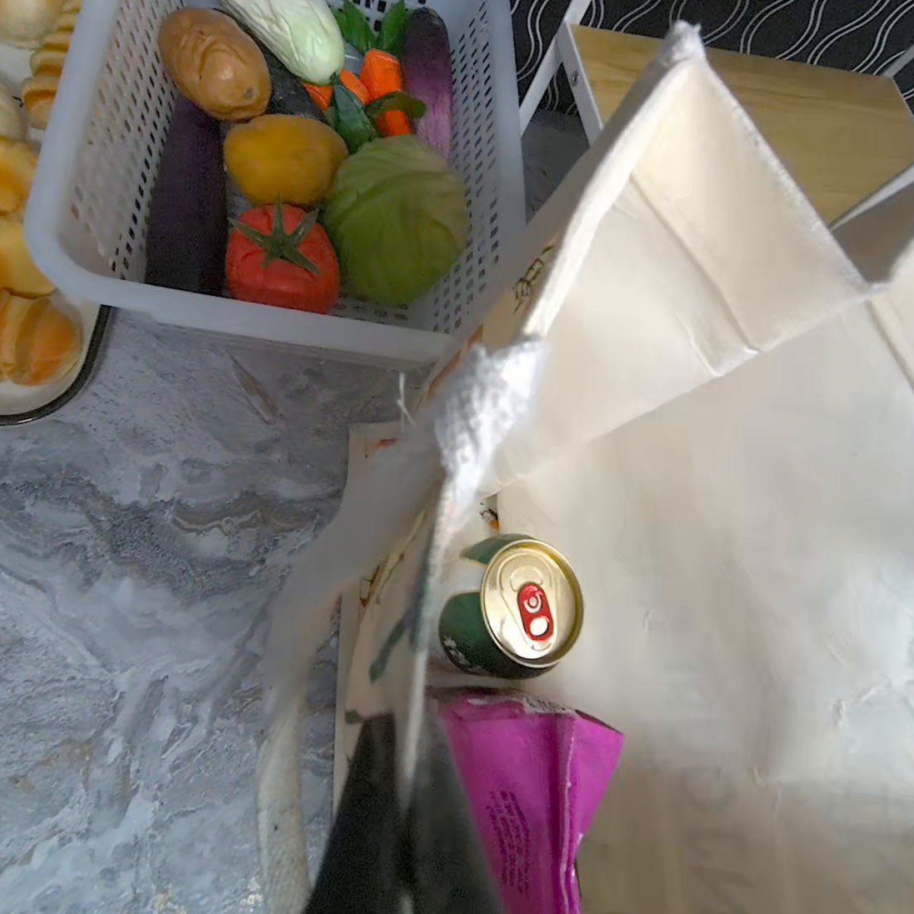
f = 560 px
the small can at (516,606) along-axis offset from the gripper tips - 0.139 metres.
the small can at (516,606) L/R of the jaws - Right.
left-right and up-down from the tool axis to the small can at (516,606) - Right 0.052 metres; down 0.097 metres.
